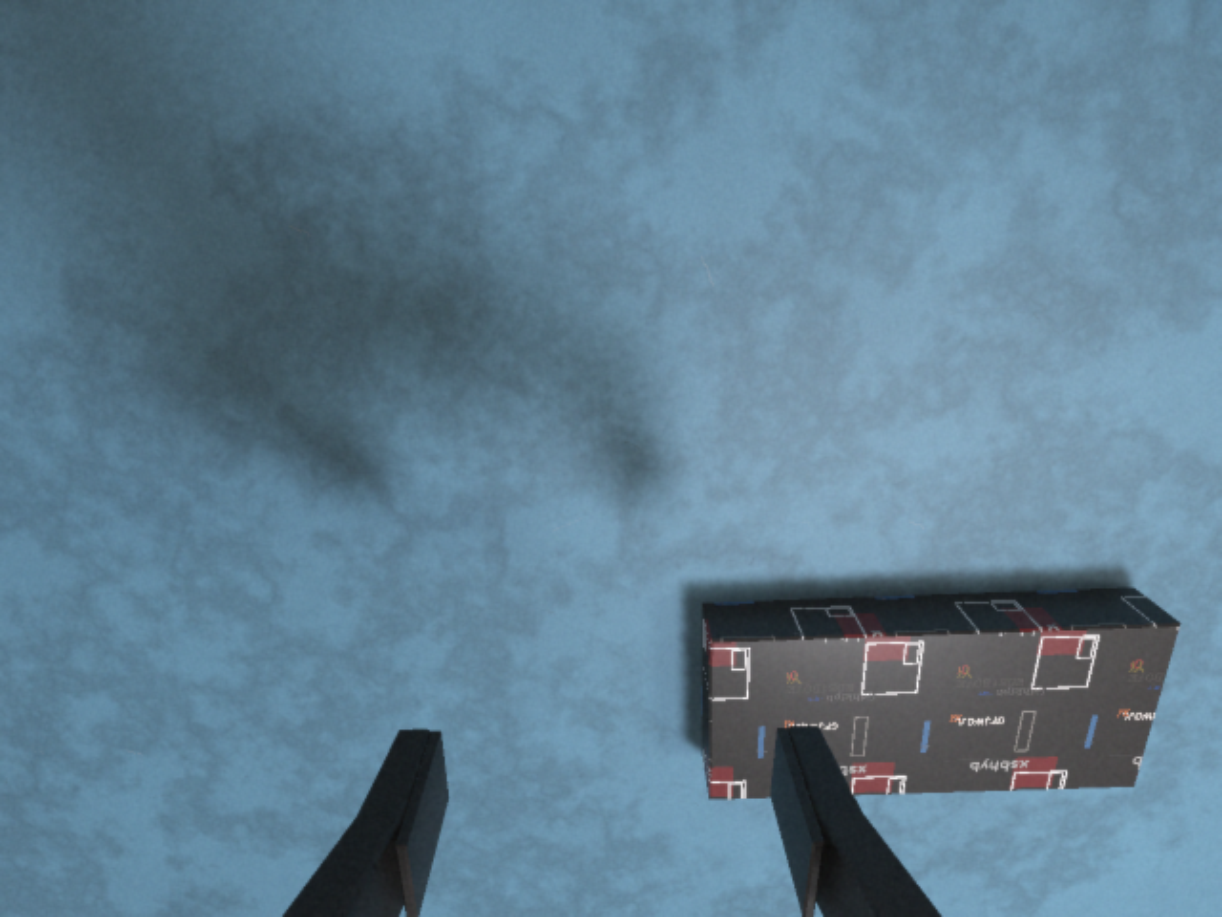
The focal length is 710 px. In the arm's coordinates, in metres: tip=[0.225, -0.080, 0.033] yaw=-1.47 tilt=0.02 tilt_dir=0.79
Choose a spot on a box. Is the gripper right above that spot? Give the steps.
Box: at (938, 688)
Going straight down, the gripper lands at: (611, 564)
Error right in the image ≈ 0.106 m
Error up in the image ≈ -0.033 m
Image right, in the arm's axes = (cos(yaw), sin(yaw)) = (cos(-1.47), sin(-1.47)) = (0.101, -0.995)
Image up, in the arm's axes = (-sin(yaw), cos(yaw)) = (0.995, 0.101)
Move = error right * image right + error up * image up = 0.106 * (0.101, -0.995) + (-0.033) * (0.995, 0.101) = (-0.022, -0.109) m
Target = tip + move = (0.225, -0.080) + (-0.022, -0.109) = (0.203, -0.189) m
Length of the move = sqrt((-0.022)^2 + (-0.109)^2) = 0.111 m
Lined up (within 0.02 m)? 0.111 >= 0.02, so no
